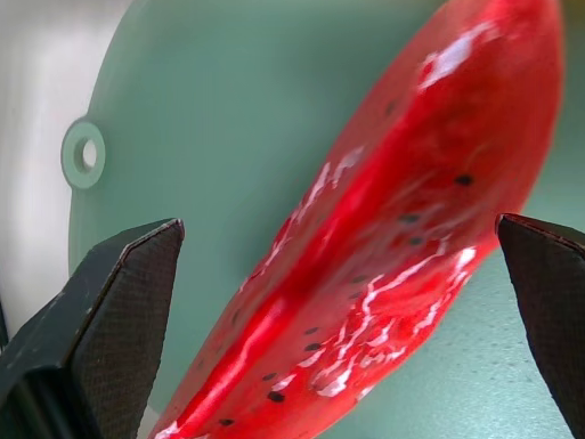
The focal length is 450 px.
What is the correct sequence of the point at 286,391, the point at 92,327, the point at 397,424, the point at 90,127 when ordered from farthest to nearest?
1. the point at 90,127
2. the point at 397,424
3. the point at 286,391
4. the point at 92,327

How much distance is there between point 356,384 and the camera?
130 millimetres

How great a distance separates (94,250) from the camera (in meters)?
0.075

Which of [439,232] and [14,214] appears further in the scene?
[14,214]

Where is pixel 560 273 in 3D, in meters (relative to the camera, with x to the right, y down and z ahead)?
(0.046, 0.009, 0.077)

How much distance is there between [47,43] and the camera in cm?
23.6

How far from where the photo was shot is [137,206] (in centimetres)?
21.5

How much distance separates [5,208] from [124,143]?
0.107 metres

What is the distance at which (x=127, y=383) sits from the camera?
0.072 metres

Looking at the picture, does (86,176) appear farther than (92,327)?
Yes

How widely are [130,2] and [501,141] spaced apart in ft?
0.614

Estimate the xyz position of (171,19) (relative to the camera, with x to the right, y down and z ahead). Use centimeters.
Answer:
(-5.4, -9.0, 19.7)

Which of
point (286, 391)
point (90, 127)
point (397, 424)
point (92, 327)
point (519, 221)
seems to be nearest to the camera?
point (92, 327)

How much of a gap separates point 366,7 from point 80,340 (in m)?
0.146

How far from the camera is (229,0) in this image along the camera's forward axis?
0.183 meters

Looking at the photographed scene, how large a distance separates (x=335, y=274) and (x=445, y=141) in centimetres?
3.4

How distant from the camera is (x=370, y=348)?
12.5 cm

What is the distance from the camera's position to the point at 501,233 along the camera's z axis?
98 millimetres

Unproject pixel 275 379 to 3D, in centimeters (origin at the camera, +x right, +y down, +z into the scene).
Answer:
(-0.4, 3.7, 10.6)

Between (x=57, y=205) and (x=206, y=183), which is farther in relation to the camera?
(x=57, y=205)

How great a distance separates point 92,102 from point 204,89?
0.229 ft

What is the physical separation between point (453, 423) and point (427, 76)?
0.424ft

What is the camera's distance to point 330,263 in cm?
8.7
